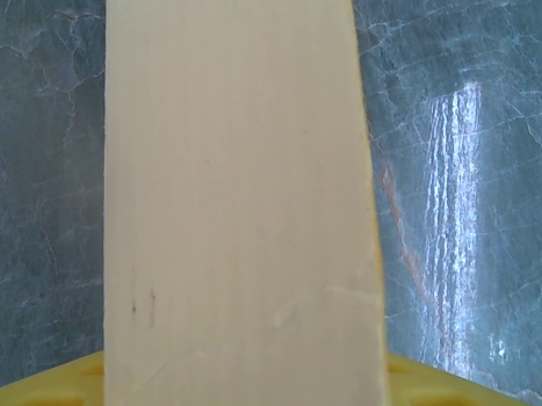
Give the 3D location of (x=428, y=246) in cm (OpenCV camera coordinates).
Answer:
(6.0, 1.7, 18.1)

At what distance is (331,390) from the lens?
0.061 meters

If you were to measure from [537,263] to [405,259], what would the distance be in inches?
2.05

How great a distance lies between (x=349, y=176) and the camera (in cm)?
6.9

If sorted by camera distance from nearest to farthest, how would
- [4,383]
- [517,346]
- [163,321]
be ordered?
[163,321] → [4,383] → [517,346]

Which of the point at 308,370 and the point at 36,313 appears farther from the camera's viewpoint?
the point at 36,313

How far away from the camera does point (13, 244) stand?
16.4 cm

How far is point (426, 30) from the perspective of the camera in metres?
0.193

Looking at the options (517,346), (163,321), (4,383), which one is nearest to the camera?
(163,321)

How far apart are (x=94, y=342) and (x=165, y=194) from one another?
12.1 centimetres

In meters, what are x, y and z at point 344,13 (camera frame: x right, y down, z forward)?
(0.012, -0.031, 0.075)

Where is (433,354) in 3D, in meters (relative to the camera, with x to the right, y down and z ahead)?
(0.060, 0.057, 0.175)

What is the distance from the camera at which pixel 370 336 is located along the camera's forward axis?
0.064 metres

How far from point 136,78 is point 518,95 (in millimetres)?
176

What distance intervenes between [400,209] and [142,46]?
0.135 m

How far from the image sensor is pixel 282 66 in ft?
0.234

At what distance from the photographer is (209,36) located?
0.232 feet

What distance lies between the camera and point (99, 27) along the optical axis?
7.05 inches

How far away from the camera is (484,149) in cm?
18.8

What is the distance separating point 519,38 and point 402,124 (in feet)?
0.210

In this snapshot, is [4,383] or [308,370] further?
[4,383]
